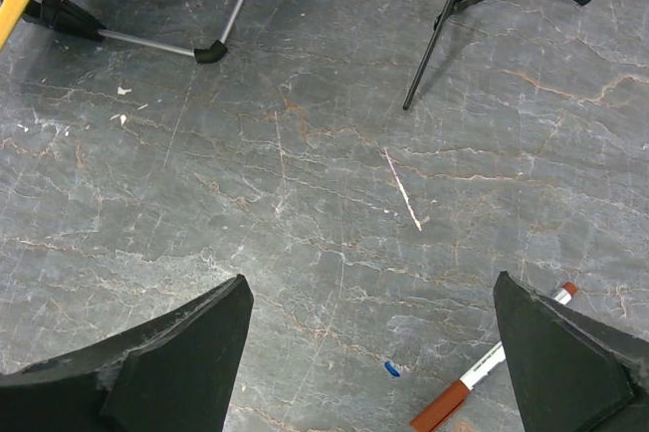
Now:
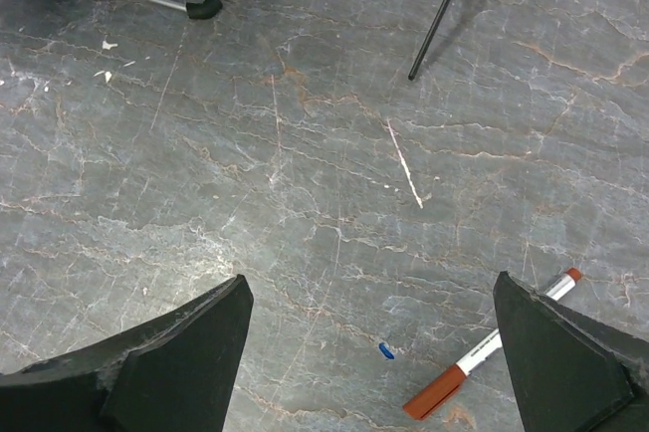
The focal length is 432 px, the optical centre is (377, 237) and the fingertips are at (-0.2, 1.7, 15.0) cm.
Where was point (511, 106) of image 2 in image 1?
[501, 130]
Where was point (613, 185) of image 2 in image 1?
[603, 201]
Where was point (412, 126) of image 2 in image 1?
[408, 154]
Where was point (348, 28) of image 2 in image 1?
[345, 65]
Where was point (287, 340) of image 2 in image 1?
[296, 362]
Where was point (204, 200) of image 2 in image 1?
[214, 231]
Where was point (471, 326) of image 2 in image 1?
[473, 342]
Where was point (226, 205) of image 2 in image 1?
[235, 235]
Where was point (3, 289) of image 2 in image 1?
[28, 322]
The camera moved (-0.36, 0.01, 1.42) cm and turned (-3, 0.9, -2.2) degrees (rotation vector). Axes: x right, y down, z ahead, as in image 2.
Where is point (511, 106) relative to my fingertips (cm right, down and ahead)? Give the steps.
Same point in image 1: (501, 130)
Lens distortion: small
With the camera's turn undone = (501, 130) rotated by (3, -0.9, 2.2) degrees = (500, 111)
Shift in x = 500 - 511 = -11 px
Pixels from centre = 500 - 377 = 123 px
Depth = (focal length × move right - pixels from centre × move ahead) / shift = (432 × (-0.36) - 123 × 1.42) / (-11) = (-155.52 - 174.66) / (-11) = -330.18 / (-11) = 30.0 cm
Right of the camera = (x - centre x) × depth / focal length = (511 - 377) × 30.0 / 432 = 9.3 cm
Down from the camera = (y - centre y) × depth / focal length = (106 - 237) × 30.0 / 432 = -9.1 cm
Offset = (right, down, depth) - fingertips = (9.3, -9.1, 30.0) - (-0.2, 1.7, 15.0) = (9.5, -10.8, 15.0) cm
Between the fingers? no
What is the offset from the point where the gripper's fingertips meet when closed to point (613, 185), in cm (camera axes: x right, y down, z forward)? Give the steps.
Same point in image 1: (603, 201)
Lens distortion: small
With the camera's turn undone = (603, 201) rotated by (3, -0.9, 2.2) degrees = (597, 187)
Shift in x = 597 - 613 = -16 px
Pixels from centre = 597 - 377 = 220 px
Depth = (focal length × move right - pixels from centre × move ahead) / shift = (432 × (-0.36) - 220 × 1.42) / (-16) = (-155.52 - 312.4) / (-16) = -467.92 / (-16) = 29.2 cm
Right of the camera = (x - centre x) × depth / focal length = (613 - 377) × 29.2 / 432 = 16.0 cm
Down from the camera = (y - centre y) × depth / focal length = (185 - 237) × 29.2 / 432 = -3.5 cm
Offset = (right, down, depth) - fingertips = (16.0, -3.5, 29.2) - (-0.2, 1.7, 15.0) = (16.2, -5.2, 14.2) cm
Between the fingers? no
